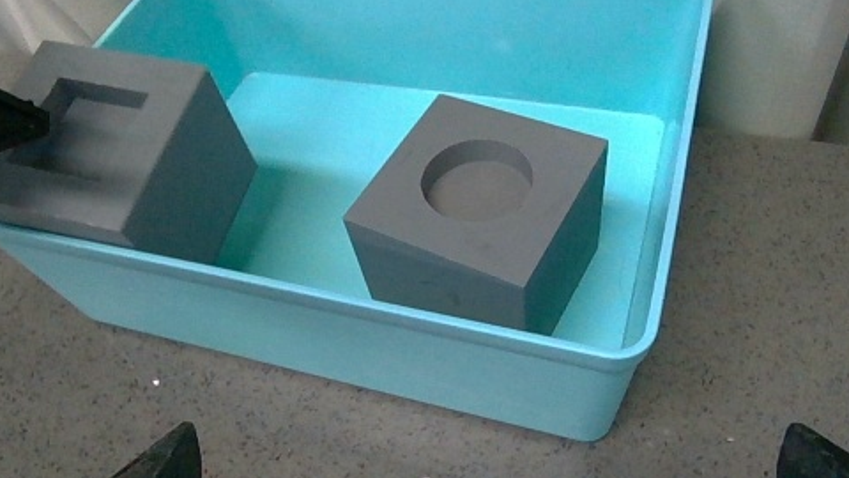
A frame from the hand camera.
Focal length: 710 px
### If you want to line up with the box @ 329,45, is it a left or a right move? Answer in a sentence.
Relative to my fingers, the box @ 329,45 is on my left.

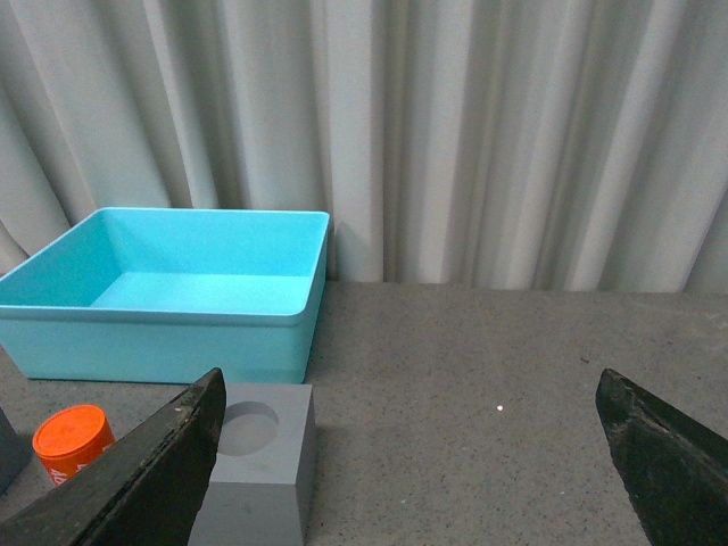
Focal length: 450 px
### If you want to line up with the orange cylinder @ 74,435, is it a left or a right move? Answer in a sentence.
Relative to my fingers, the orange cylinder @ 74,435 is on my left.

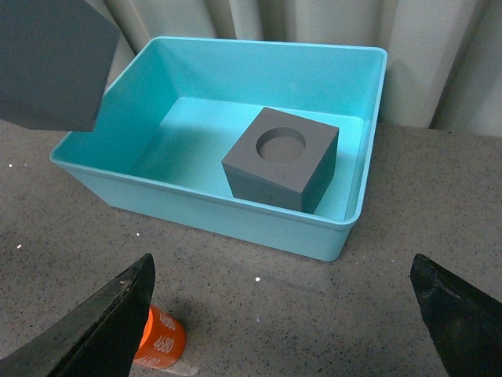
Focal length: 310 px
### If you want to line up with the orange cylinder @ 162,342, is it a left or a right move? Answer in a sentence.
Relative to my fingers, the orange cylinder @ 162,342 is on my left.

